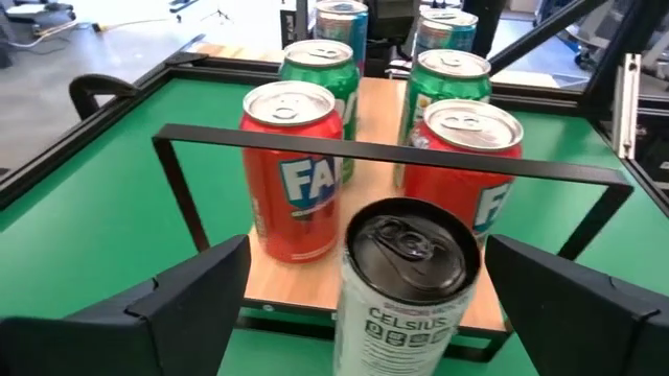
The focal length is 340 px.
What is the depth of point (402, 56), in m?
0.555
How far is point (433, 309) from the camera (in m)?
0.114
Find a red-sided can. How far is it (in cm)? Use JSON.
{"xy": [294, 179], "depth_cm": 19.5}
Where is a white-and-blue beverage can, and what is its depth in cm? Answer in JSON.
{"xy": [340, 29], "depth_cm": 31.8}
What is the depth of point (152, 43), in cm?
293.6
